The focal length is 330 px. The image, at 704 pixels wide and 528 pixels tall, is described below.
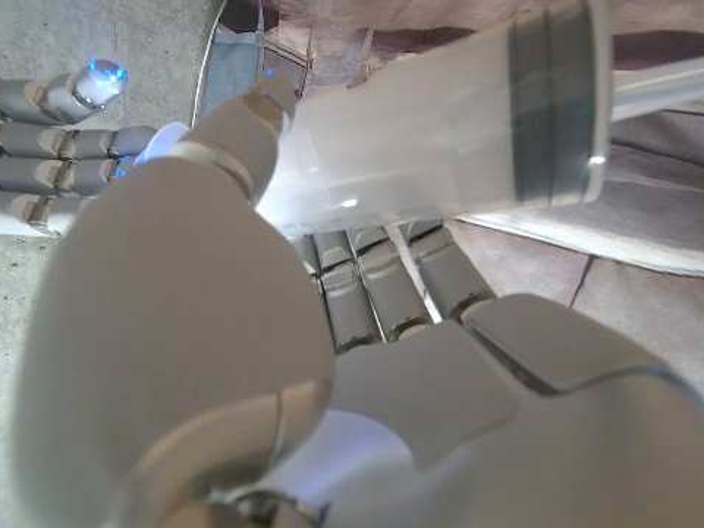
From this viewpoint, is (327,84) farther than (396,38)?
Yes

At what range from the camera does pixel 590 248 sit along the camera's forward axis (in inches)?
16.40

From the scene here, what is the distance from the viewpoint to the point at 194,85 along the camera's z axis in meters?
0.839

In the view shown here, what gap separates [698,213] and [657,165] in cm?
6.2

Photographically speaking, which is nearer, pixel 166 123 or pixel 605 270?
pixel 605 270

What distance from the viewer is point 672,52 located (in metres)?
0.384

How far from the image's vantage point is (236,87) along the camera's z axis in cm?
77.5

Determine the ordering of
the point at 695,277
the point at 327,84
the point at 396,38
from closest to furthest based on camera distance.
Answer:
the point at 695,277, the point at 396,38, the point at 327,84

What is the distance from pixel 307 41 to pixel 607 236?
2.031 feet

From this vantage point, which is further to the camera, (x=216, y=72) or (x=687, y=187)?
(x=216, y=72)

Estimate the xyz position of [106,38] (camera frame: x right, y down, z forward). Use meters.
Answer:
(-0.518, -0.435, 0.671)

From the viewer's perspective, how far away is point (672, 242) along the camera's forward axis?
1.261 feet

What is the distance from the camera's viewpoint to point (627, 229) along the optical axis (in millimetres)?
398

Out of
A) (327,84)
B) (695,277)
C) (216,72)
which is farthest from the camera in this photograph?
(216,72)

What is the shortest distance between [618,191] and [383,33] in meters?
0.398

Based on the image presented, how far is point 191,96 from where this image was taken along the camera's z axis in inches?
33.10

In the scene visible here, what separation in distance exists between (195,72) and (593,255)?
0.926 m

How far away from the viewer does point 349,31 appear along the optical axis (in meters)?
0.591

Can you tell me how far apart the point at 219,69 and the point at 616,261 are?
848mm

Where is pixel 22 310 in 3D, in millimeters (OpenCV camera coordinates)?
(-730, 94, 684)

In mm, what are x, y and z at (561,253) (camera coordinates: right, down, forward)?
(265, -12, 435)

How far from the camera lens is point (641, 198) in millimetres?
395

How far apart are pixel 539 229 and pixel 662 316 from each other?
0.155 metres
